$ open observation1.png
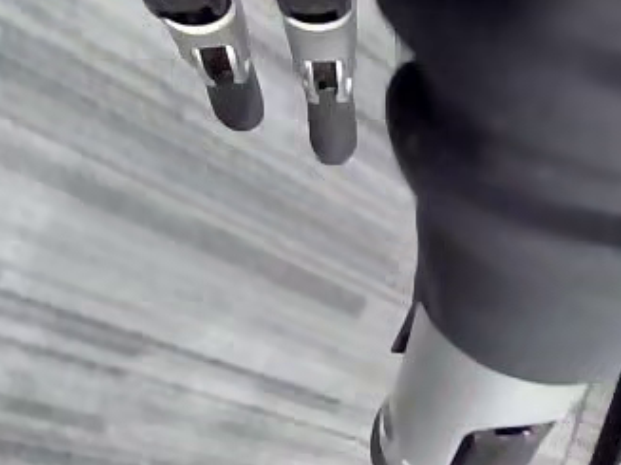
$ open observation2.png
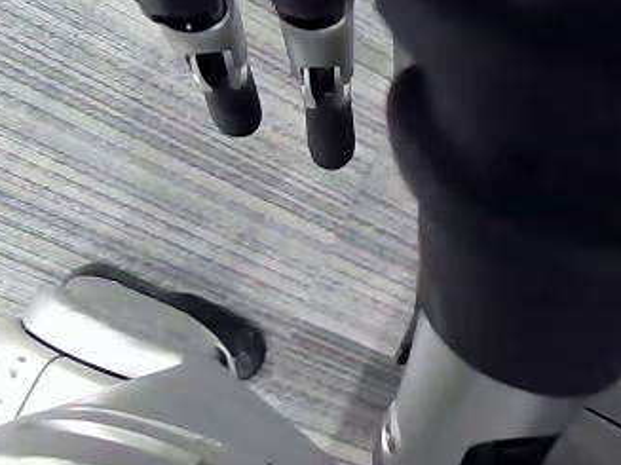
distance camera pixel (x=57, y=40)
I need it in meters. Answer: 0.583 metres
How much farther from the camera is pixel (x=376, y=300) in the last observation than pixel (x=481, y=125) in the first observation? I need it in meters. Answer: 0.550 metres
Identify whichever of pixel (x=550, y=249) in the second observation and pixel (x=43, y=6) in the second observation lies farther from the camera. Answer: pixel (x=43, y=6) in the second observation
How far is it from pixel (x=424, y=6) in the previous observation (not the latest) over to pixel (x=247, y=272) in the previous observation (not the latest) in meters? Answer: 0.618 metres
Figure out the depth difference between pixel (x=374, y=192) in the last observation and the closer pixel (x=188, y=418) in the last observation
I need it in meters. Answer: 0.459 metres
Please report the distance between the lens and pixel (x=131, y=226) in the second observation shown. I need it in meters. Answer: 0.595 metres
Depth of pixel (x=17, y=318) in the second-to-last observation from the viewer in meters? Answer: 0.582 metres
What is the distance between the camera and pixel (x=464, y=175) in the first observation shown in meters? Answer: 0.065 metres
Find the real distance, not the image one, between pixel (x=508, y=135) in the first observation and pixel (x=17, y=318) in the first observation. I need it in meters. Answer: 0.601 metres
